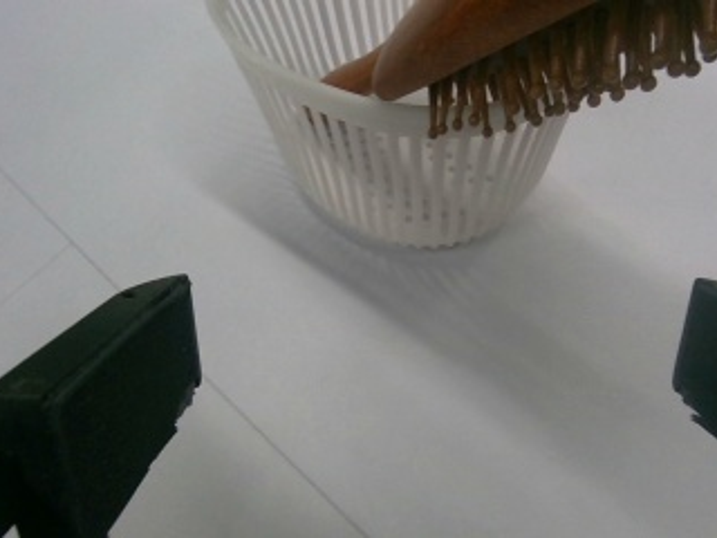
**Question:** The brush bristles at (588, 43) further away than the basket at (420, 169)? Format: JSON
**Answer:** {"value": false}

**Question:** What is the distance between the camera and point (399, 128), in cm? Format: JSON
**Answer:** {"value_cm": 14.0}

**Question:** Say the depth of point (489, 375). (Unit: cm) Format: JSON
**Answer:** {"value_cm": 19.1}

